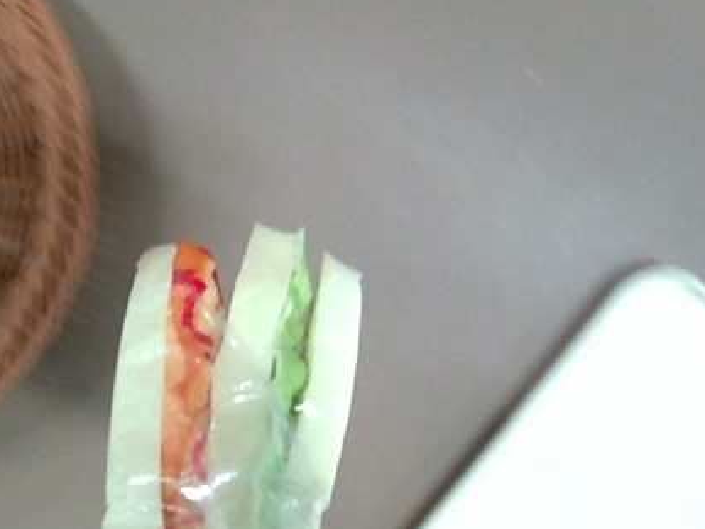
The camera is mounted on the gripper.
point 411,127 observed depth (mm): 359
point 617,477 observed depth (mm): 380
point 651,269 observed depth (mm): 374
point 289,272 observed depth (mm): 120
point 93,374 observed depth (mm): 358
